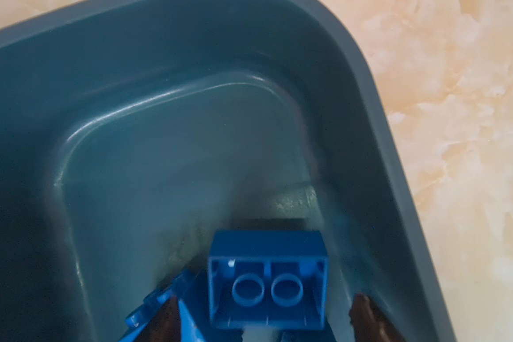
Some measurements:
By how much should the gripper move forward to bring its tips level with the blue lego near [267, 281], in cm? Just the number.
2.3
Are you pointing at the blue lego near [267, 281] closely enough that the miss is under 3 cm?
Yes
